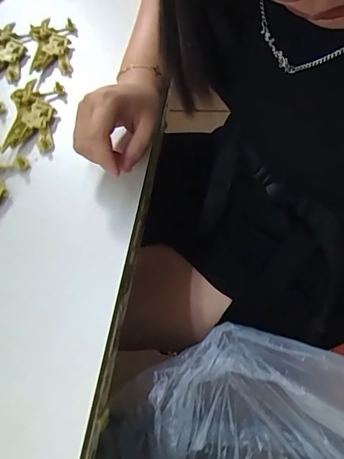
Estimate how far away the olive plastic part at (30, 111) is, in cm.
41.2
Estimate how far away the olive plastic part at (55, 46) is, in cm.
46.9
